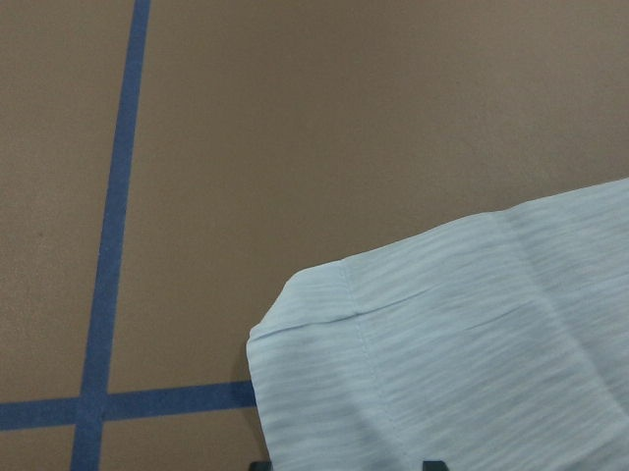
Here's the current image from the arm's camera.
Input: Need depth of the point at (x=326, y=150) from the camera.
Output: 24.0 cm
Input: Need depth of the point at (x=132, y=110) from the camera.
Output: 24.6 cm
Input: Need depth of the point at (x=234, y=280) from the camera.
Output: 20.1 cm
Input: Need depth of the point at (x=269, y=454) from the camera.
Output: 16.6 cm
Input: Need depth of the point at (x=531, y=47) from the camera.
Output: 29.4 cm
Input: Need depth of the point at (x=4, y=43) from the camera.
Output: 26.6 cm
